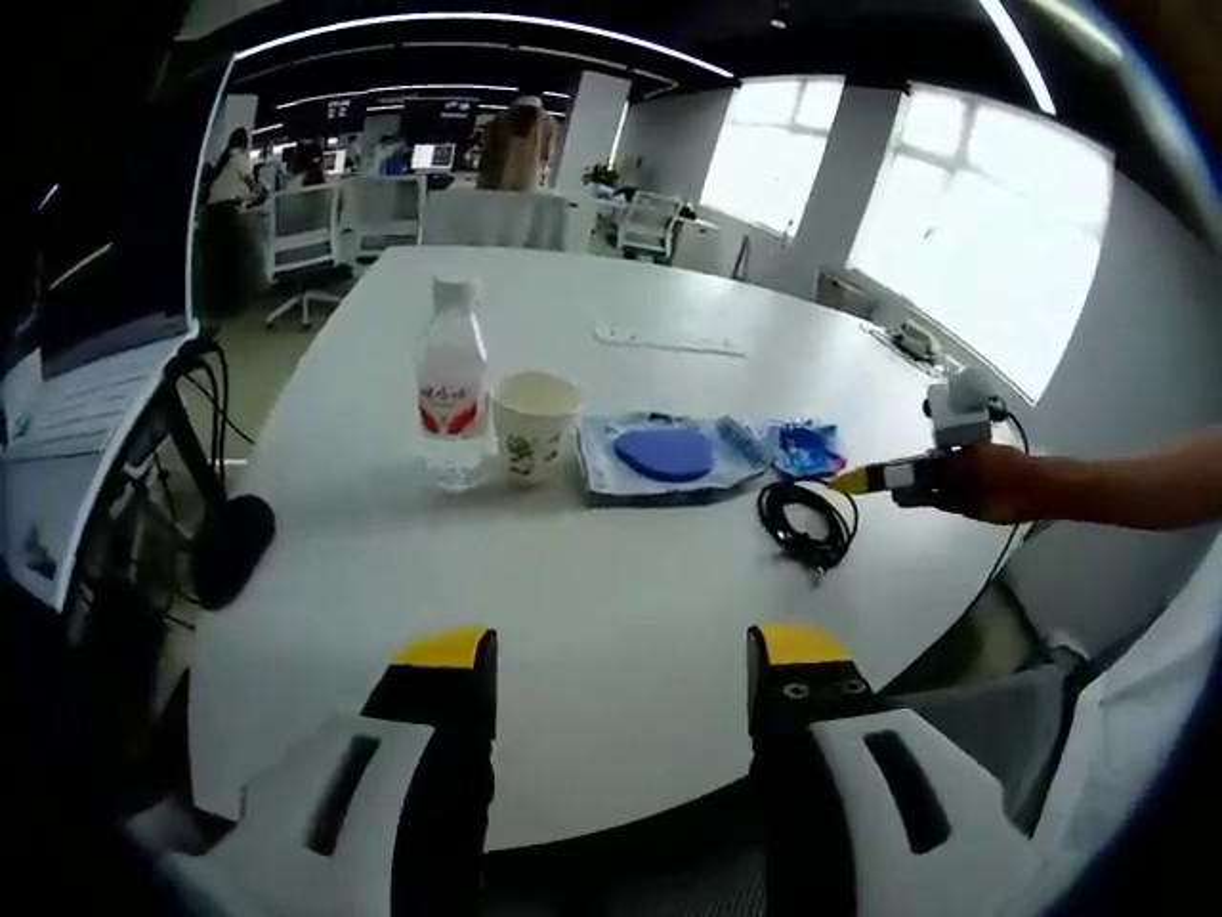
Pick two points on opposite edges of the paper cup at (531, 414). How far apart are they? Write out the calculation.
Real span ≈ 9.4 cm
Endpoints: (514, 479), (543, 372)
Span in pixels = √((543 - 514)² + (479 - 372)²) = 111 px
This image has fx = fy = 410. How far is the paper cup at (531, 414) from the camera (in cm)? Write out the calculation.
Distance from the camera = focal length × real span / span in pixels = 410 × 9.4 / 111 = 34.7 cm
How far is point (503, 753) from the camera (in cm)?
17.8
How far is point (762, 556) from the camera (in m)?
0.344
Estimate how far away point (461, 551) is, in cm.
27.9
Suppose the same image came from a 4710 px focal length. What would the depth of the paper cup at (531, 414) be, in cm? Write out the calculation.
Distance from the camera = focal length × real span / span in pixels = 4710 × 9.4 / 111 = 398.9 cm
